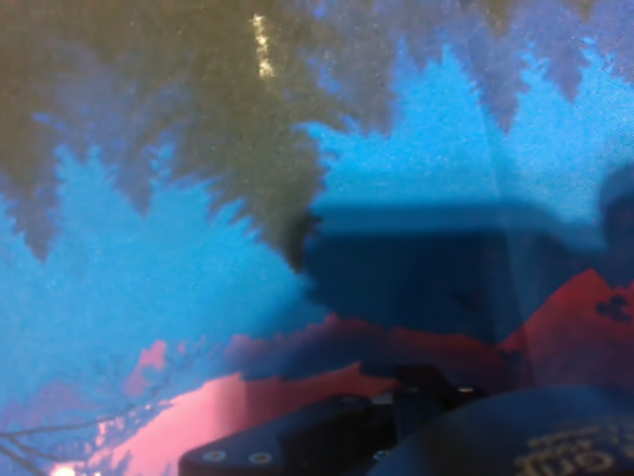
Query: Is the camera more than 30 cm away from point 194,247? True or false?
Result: False
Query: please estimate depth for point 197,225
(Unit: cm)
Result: 21.5 cm
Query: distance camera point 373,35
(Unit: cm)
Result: 20.5 cm
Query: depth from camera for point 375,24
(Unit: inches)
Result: 8.0 in
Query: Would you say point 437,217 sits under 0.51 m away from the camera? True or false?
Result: True
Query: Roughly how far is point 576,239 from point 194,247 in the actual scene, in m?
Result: 0.138 m
